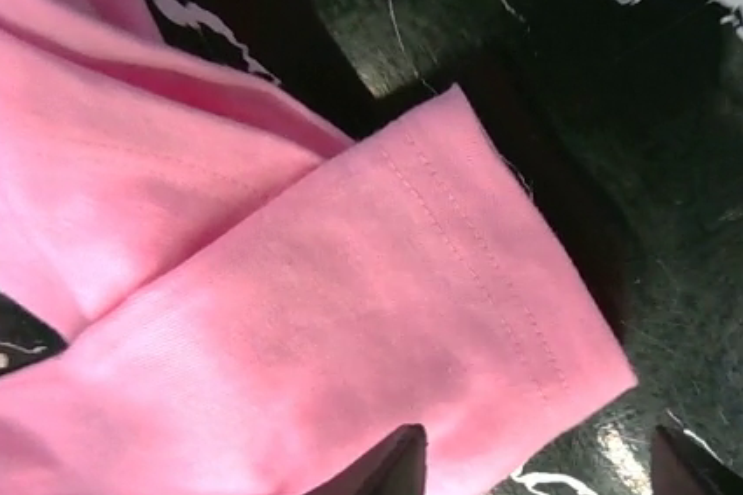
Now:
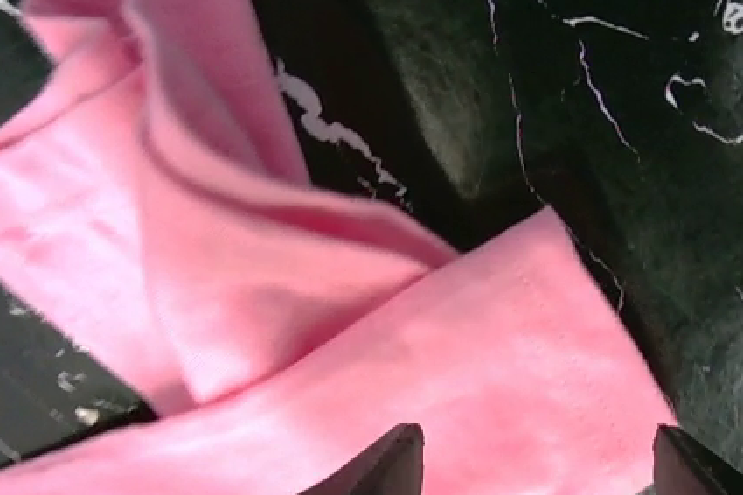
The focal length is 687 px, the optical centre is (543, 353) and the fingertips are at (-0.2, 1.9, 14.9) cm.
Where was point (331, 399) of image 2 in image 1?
[223, 308]
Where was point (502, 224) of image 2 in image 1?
[401, 108]
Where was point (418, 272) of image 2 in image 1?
[310, 162]
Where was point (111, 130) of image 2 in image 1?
out of view
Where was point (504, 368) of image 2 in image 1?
[417, 274]
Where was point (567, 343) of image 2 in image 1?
[486, 246]
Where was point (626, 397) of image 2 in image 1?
[559, 313]
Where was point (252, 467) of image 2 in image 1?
[155, 390]
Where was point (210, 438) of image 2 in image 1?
[110, 358]
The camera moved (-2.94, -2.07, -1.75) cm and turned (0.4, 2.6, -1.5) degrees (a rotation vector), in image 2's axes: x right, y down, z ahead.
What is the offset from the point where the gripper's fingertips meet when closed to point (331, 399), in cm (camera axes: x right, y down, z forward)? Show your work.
Same point in image 1: (223, 308)
Lens distortion: small
Without the rotation = (223, 308) rotated by (-0.4, -2.6, 1.5) degrees = (186, 303)
Parallax in x = 186 − 331 = -145 px
Pixels from centre = 186 − 543 = -357 px
Depth = (focal length × move right − pixels from centre × move ahead) ÷ parallax = (687 × (-2.94) − (-357) × (-1.75)) ÷ (-145) = (-2019.78 − 624.75) ÷ (-145) = -2644.53 ÷ (-145) = 18.2 cm
Right of the camera = (x − centre x) × depth ÷ focal length = (331 − 543) × 18.2 ÷ 687 = -5.6 cm
Down from the camera = (y − centre y) × depth ÷ focal length = (399 − 353) × 18.2 ÷ 687 = 1.2 cm
From the fingertips = (right, down, depth) − fingertips = (-5.6, 1.2, 18.2) − (-0.2, 1.9, 14.9) = (-5.4, -0.7, 3.3) cm
Would closing now pinch that exact spot? no
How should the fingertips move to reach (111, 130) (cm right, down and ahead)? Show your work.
Same point in image 1: out of view, so can't triangulate
Estimated depth ≈ 14.5 cm
Right of the camera ≈ -9.3 cm
Down from the camera ≈ -4.8 cm
From the fingertips = (right, down, depth) − fingertips = (-9.3, -4.8, 14.5) − (-0.2, 1.9, 14.9) = (-9.1, -6.7, -0.4) cm
Would closing now pinch that exact spot? no
